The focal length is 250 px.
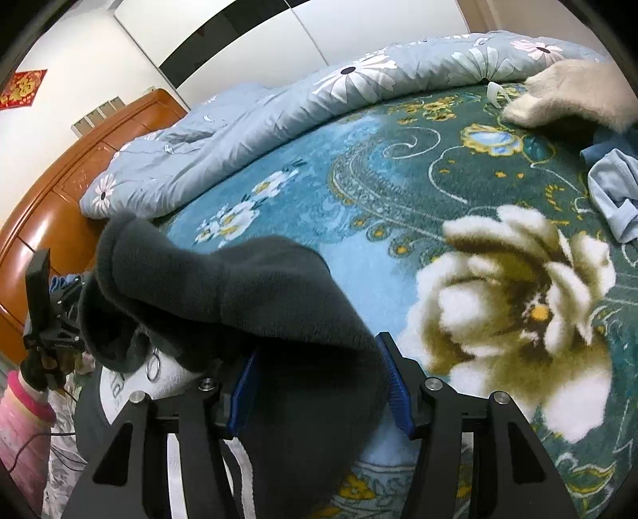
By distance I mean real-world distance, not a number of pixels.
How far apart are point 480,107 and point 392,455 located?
40.2 centimetres

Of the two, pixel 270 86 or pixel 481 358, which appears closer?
pixel 481 358

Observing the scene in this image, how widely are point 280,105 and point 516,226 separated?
55.0cm

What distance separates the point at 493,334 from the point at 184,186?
0.70 metres

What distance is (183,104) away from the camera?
1.33 meters

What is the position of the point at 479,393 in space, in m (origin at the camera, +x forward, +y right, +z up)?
(0.091, 0.080, -0.058)

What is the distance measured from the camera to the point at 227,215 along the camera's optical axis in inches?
15.40

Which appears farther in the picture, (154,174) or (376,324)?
(154,174)

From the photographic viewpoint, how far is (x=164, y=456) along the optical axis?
1.99 inches

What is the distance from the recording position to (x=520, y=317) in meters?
0.10

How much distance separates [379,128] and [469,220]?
0.769 ft

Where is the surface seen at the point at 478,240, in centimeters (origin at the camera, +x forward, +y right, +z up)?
(13.8, 10.8, 2.3)

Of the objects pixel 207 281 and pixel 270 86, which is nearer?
pixel 207 281

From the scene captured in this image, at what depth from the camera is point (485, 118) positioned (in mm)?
208

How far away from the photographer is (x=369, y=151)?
28.0 centimetres

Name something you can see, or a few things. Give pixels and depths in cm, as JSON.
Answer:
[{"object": "dark fleece", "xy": [255, 296], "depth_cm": 8.5}]

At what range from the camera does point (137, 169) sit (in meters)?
0.63

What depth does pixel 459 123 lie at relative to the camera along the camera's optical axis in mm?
226
